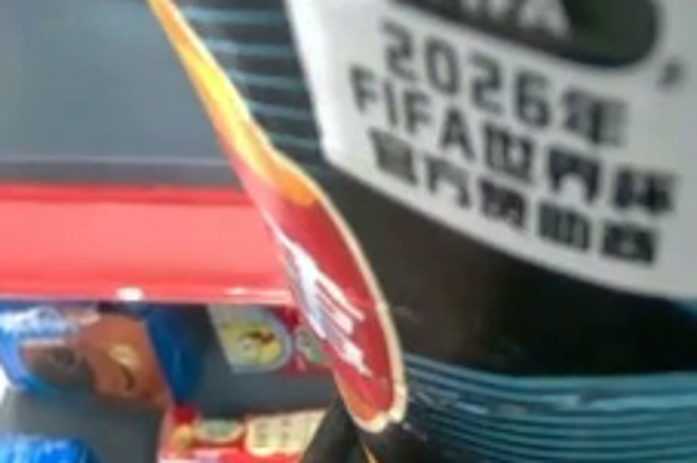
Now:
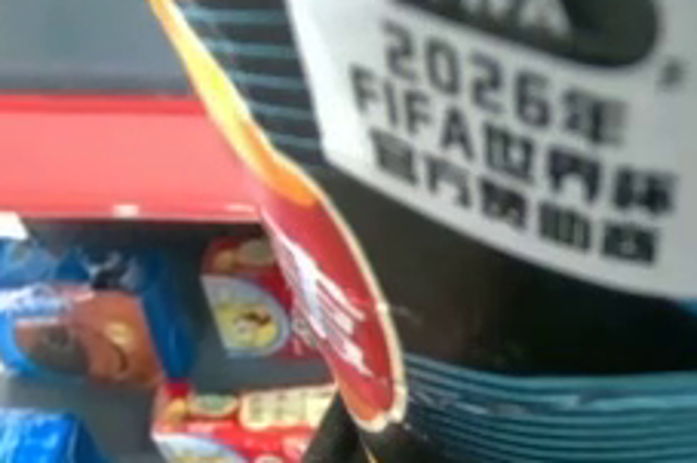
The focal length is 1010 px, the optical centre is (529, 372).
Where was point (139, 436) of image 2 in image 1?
[146, 457]
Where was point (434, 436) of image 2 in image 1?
on the gripper
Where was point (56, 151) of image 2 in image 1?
[63, 245]
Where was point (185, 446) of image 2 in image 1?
out of view
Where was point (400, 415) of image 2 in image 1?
on the gripper
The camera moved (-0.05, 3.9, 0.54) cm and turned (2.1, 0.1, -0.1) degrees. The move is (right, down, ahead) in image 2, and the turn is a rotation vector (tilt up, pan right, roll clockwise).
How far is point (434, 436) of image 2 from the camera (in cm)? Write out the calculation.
Same point in image 1: it moves with the camera, so can't triangulate
Estimated depth ≈ 6.2 cm
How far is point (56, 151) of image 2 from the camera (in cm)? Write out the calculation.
Same point in image 1: (63, 245)
Lens distortion: small
Corrected for the turn = (63, 245) rotated by (-2.1, -0.1, 0.1) degrees = (63, 282)
Parallax in y = 282 − 151 = 131 px
Pixels from centre = 282 − 372 = -90 px
Depth = (focal length × move down − pixels from centre × move ahead) ÷ parallax = (1010 × 3.9 − (-90) × 0.54) ÷ 131 = (3939 − (-48.6)) ÷ 131 = 3987.6 ÷ 131 = 30.4 cm
